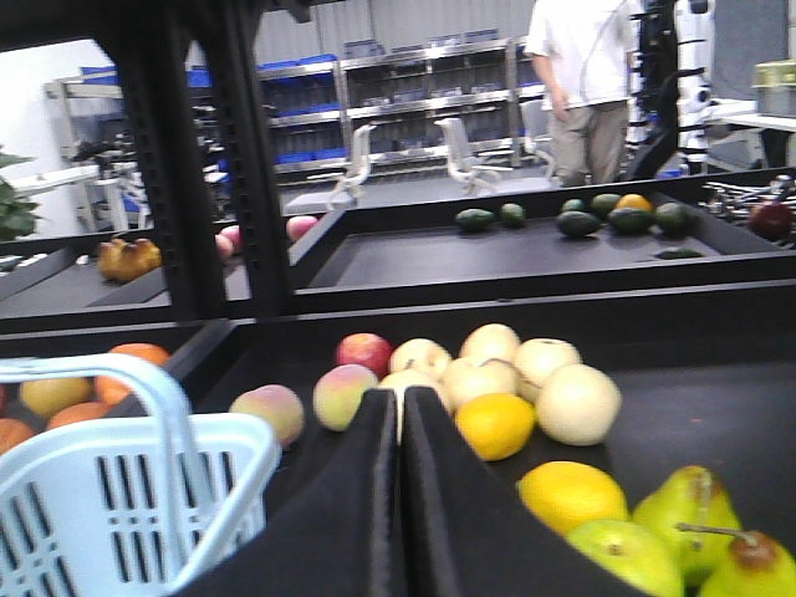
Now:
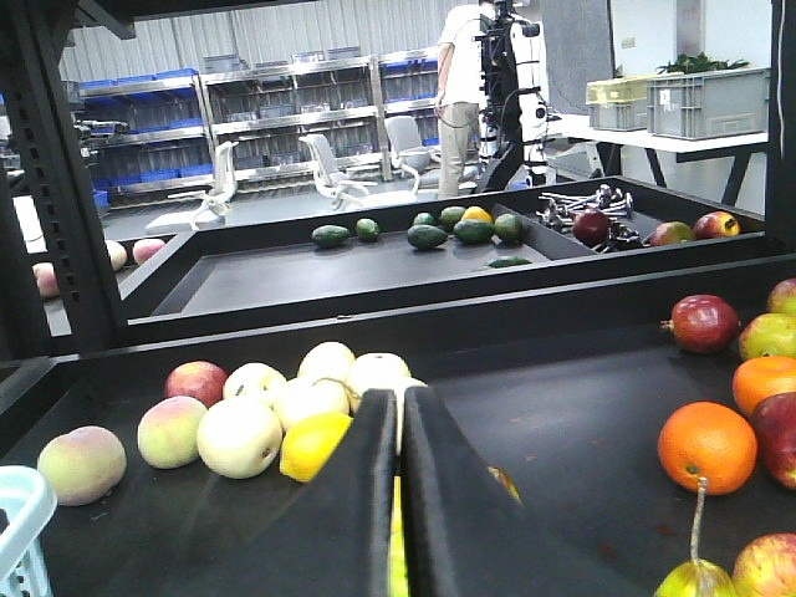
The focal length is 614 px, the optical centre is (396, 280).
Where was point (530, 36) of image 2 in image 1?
[698, 13]
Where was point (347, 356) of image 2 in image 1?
[514, 339]
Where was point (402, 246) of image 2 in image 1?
[549, 233]
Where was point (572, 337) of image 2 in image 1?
[756, 339]
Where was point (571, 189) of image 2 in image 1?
[741, 179]
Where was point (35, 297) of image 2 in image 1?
[216, 263]
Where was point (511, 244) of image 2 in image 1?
[674, 235]
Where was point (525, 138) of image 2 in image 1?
[682, 123]
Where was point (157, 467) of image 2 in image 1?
[331, 429]
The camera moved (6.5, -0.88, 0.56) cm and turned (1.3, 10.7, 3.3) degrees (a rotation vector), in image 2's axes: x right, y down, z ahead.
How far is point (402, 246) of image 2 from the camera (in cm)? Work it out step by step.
Match in image 1: (549, 233)
Lens distortion: small
Corrected for the turn = (549, 233) rotated by (-1.3, -10.7, -3.3) degrees = (429, 243)
Parallax in x = 429 - 402 = 27 px
Pixels from centre = 429 - 396 = 33 px
Depth = (focal length * move right - pixels from centre * move ahead) / parallax = (614 * 6.5 - 33 * 0.56) / 27 = (3991 - 18.48) / 27 = 3972.52 / 27 = 147.1 cm
